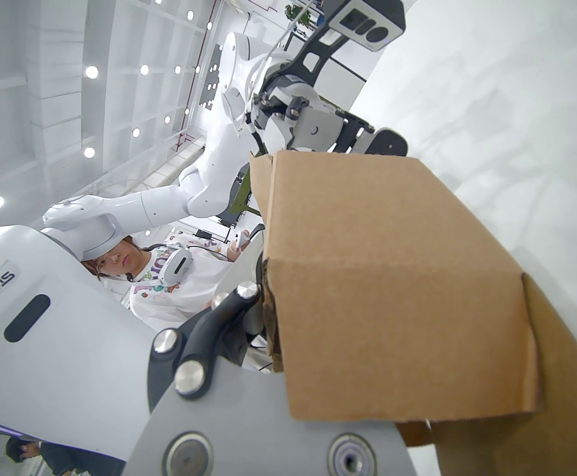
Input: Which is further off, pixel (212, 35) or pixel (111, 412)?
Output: pixel (212, 35)
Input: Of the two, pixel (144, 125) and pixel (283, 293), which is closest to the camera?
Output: pixel (283, 293)
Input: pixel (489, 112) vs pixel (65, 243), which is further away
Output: pixel (65, 243)
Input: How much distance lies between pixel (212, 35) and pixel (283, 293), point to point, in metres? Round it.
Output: 6.64 m
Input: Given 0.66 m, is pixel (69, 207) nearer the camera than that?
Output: yes
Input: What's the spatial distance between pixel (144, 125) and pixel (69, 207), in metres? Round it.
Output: 5.85 m
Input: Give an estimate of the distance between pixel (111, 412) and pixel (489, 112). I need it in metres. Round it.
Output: 0.63 m
